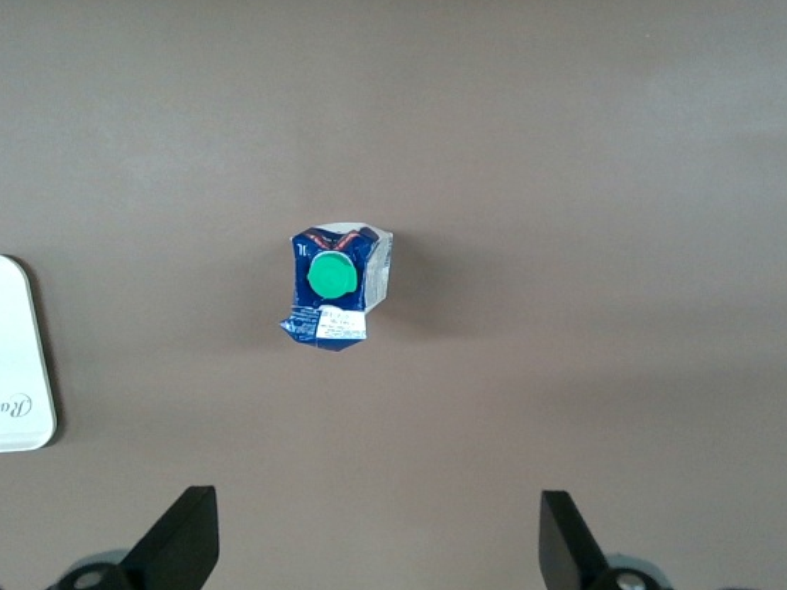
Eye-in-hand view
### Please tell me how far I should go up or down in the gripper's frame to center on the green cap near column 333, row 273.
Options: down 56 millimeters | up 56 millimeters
up 56 millimeters

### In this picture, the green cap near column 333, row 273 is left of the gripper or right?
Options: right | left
left

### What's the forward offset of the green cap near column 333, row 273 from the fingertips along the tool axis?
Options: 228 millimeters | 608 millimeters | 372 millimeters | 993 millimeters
228 millimeters

